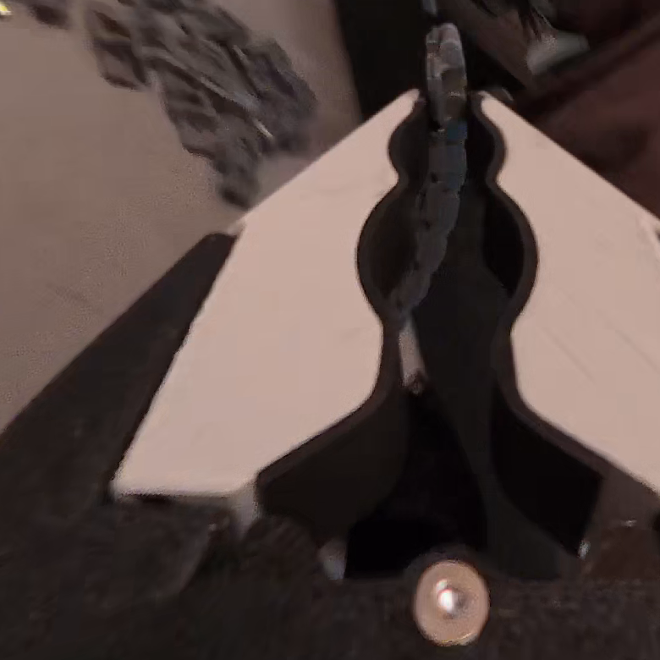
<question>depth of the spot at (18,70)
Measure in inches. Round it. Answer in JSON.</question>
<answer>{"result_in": 8}</answer>
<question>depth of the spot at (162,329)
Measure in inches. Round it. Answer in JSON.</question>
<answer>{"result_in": 3}</answer>
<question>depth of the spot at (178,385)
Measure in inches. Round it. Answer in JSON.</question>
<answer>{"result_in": 3}</answer>
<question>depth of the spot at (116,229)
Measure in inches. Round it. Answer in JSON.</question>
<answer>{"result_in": 8}</answer>
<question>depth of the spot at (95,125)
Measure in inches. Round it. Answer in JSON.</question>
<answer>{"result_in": 9}</answer>
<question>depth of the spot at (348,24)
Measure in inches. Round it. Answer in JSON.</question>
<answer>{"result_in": 15}</answer>
